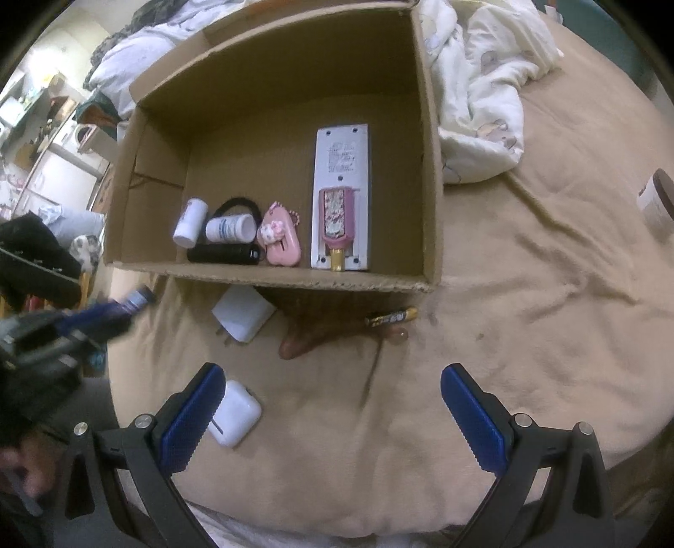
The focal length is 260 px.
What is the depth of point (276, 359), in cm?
20.1
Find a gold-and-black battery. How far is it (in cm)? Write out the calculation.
Pixel: (392, 317)
Opposite edges: (365, 324), (417, 312)
Apparent span = √((417 − 365)² + (324 − 312)²) = 53 px
Real span ≈ 3.9 cm
Distance from the camera = focal length × real span ÷ apparent span = 260 × 3.9 ÷ 53 = 19.1 cm
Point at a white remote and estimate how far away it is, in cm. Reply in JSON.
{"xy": [341, 153], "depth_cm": 18.5}
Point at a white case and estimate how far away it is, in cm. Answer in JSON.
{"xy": [234, 417], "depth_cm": 18.1}
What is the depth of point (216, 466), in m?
0.19
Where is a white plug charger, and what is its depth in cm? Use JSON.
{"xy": [244, 314], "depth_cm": 19.7}
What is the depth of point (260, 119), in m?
0.23
